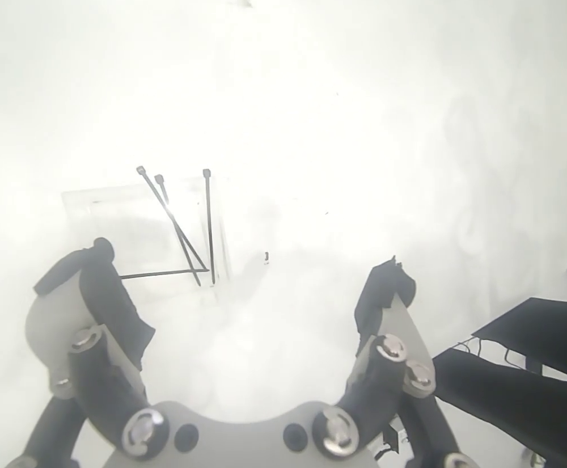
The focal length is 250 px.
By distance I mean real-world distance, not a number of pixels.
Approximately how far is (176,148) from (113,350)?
0.176 metres

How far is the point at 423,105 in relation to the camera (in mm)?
320

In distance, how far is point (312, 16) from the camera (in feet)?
0.834

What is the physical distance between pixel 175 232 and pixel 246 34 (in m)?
0.177

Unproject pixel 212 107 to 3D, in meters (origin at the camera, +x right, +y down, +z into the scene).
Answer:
(-0.062, -0.104, 0.216)

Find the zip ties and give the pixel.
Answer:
[176, 237]

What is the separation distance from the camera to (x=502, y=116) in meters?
0.382

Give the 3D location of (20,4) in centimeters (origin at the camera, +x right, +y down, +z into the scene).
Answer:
(-17.6, -15.2, 15.9)

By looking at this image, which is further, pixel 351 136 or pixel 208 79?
pixel 351 136

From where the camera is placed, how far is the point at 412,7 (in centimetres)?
30.5

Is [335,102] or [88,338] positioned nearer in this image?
[88,338]

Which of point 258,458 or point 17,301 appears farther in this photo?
point 17,301

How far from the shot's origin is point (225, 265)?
0.223m

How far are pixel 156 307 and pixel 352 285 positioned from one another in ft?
0.669

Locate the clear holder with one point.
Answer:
[85,199]

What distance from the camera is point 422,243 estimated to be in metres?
0.334

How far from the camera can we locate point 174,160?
0.203 m

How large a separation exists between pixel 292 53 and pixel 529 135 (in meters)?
0.363

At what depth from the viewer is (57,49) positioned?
0.168 m
